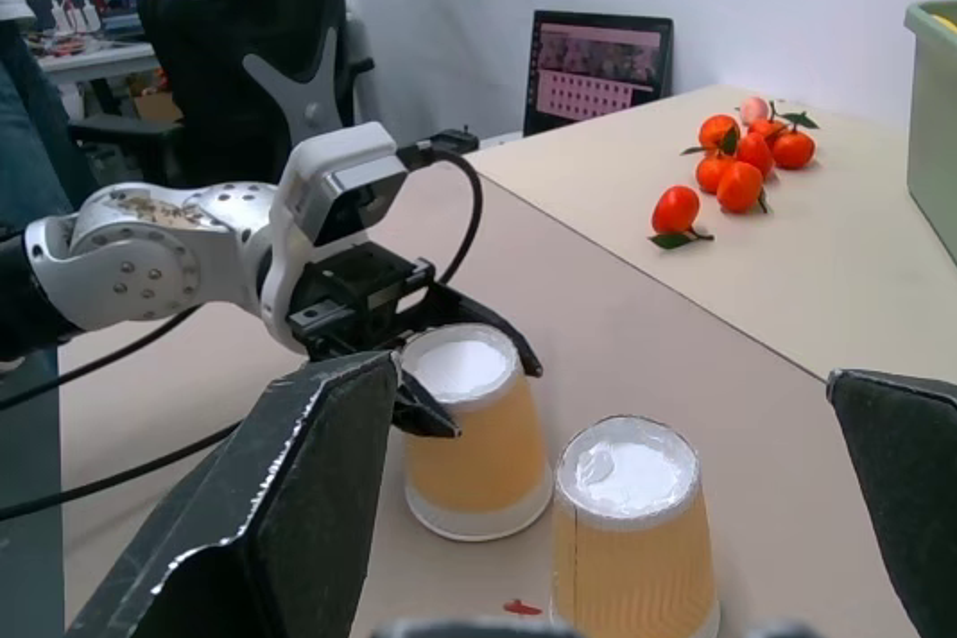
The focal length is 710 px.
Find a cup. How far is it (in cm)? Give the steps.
Pixel: (479, 484)
Edges: (474, 324), (480, 539)
Apparent size = √((480 − 474)² + (539 − 324)²) = 215 px
Physical size ≈ 10.1 cm
Depth = focal length × physical size ÷ apparent size = 710 × 10.1 ÷ 215 = 33.4 cm
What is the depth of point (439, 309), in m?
0.373
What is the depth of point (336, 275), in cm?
33.4
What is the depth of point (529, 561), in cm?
32.6
